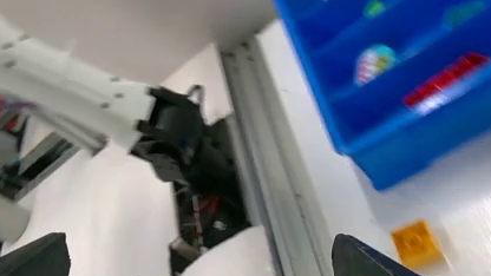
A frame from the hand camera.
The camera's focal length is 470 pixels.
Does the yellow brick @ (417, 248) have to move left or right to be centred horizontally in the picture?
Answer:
left
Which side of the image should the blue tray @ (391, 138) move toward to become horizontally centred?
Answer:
left
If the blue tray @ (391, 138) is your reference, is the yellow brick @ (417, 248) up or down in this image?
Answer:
down
